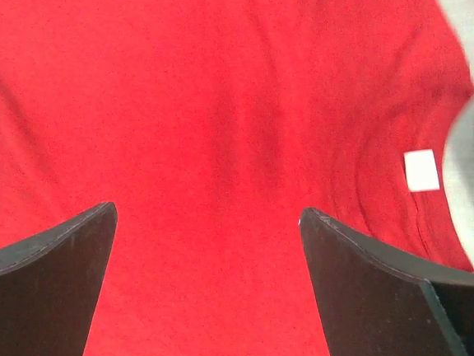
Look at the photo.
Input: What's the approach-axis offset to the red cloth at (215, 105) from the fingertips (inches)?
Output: around 7 in
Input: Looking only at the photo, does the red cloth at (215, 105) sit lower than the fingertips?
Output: no
